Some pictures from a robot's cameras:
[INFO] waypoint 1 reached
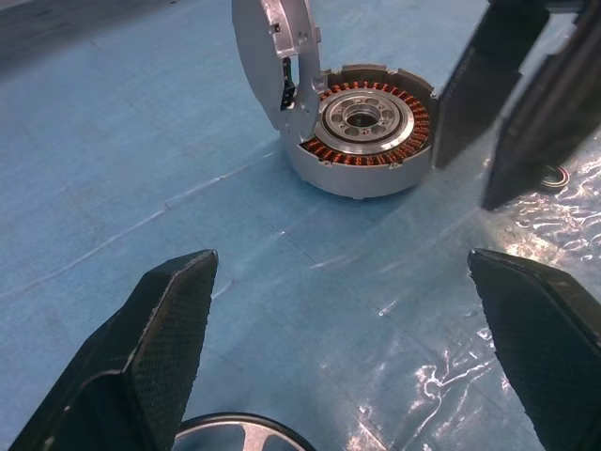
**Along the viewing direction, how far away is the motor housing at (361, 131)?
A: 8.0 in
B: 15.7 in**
A

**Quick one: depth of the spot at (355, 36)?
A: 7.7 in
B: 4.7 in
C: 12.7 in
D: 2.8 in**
C

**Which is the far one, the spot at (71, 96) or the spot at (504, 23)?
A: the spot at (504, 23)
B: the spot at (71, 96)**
B

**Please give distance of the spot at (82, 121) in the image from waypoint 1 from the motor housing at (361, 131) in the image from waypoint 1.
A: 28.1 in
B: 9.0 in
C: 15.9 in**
B

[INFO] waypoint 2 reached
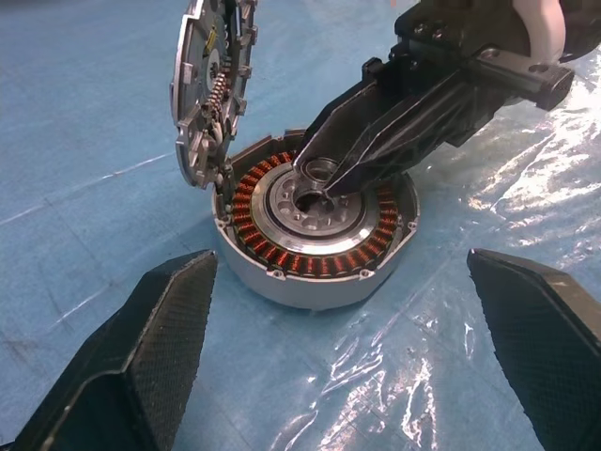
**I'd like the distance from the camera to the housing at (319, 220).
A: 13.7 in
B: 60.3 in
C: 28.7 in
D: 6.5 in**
D

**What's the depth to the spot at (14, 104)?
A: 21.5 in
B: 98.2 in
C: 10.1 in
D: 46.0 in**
C

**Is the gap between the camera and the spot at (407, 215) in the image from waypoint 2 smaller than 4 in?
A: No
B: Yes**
A

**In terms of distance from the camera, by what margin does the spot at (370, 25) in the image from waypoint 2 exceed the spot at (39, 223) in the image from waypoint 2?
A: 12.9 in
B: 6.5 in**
B

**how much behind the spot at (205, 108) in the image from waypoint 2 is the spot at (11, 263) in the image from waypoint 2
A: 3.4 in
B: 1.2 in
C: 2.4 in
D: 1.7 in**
B

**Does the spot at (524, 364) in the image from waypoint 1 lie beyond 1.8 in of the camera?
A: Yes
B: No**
A

